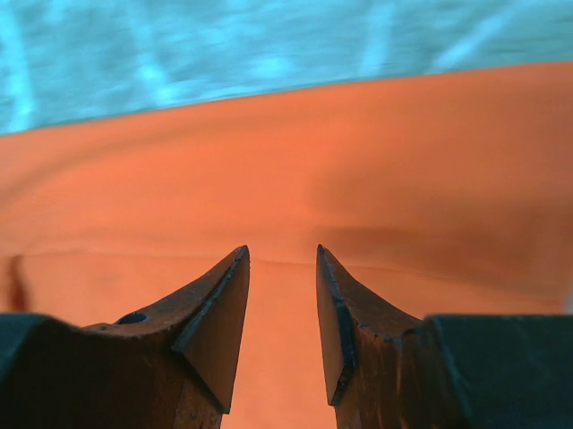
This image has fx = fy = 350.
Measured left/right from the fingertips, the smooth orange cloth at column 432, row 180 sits 0.070 m to the right.
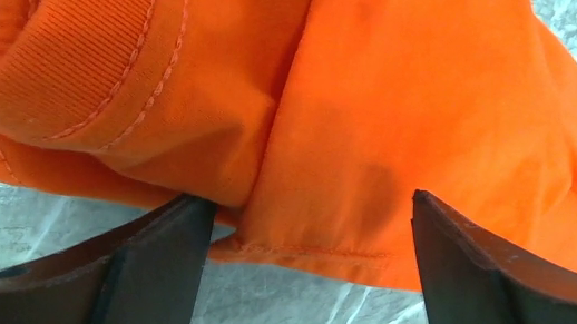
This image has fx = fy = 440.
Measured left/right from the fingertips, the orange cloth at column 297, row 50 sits 0.004 m to the left.
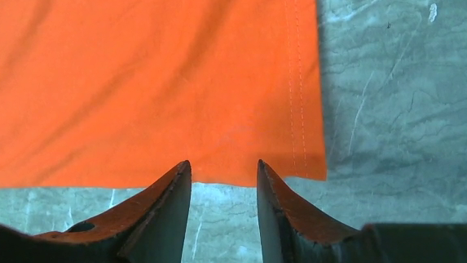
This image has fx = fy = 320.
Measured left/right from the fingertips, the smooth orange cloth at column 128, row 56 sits 0.068 m to the left.
